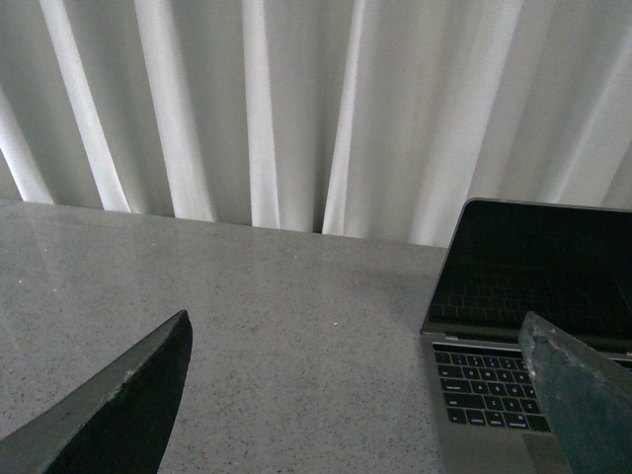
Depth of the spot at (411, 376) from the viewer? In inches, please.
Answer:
17.5 in
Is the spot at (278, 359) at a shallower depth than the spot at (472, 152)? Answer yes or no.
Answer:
yes
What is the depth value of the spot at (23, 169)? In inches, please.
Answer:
27.8 in
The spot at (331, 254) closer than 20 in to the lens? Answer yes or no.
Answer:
no
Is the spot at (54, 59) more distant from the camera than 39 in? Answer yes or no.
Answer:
no
